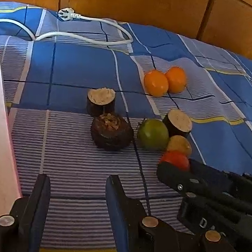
Estimate depth: point (221, 79). Round it.
Answer: 41cm
For this image, determine the depth of point (209, 115). Round it.
Answer: 30cm
Could you estimate how far point (173, 237) is from the camera? Round it.
Answer: 7cm
From the camera, how far is point (15, 141)? Round it.
Answer: 18cm
How far is point (173, 237) to point (52, 121)? Round it.
Answer: 18cm
Estimate the true distance between point (142, 247) and point (249, 105). Round it.
Answer: 39cm
Figure out the depth difference between point (52, 121) and the closer point (142, 247)
Round it.
Answer: 14cm
Find the depth of point (249, 105). Round it.
Answer: 37cm
